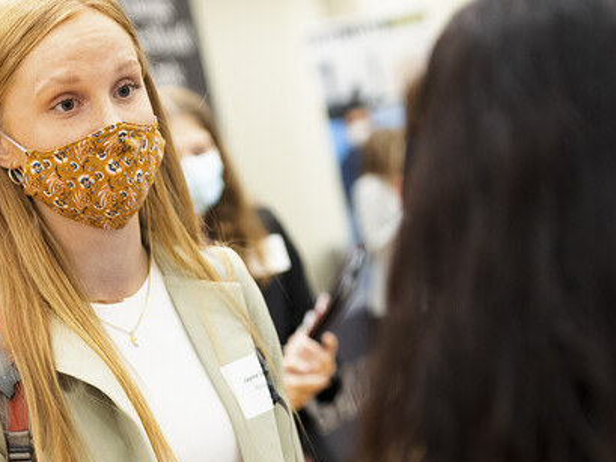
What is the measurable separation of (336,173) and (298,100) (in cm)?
69

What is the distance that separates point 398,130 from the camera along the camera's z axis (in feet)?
26.6

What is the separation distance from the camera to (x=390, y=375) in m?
0.74

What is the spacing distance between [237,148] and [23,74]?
7563mm

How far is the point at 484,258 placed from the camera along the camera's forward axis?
0.69 meters

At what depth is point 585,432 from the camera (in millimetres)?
654

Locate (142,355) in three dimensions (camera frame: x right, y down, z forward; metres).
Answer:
(-0.21, 0.16, 1.50)

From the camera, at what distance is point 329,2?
10199mm

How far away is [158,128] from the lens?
1636 mm

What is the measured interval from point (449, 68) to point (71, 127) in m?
0.85

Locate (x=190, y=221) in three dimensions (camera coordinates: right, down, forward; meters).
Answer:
(-0.17, -0.01, 1.74)

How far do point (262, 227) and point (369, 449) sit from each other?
2724 millimetres

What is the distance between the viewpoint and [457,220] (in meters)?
0.71

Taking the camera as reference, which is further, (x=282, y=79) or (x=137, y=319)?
(x=282, y=79)

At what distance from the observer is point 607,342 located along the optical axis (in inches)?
26.0

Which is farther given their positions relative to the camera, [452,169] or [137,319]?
[137,319]

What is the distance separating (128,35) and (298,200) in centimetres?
810

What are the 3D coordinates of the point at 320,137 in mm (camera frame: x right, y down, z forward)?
(105, -783, 9939)

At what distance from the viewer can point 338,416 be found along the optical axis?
3.56 metres

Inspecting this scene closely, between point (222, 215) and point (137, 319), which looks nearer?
point (137, 319)

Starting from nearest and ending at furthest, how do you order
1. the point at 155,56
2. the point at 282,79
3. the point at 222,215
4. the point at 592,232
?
the point at 592,232 → the point at 222,215 → the point at 155,56 → the point at 282,79

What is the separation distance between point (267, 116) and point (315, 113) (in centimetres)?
66

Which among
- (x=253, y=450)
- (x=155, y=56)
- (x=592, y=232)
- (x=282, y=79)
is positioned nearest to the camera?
(x=592, y=232)
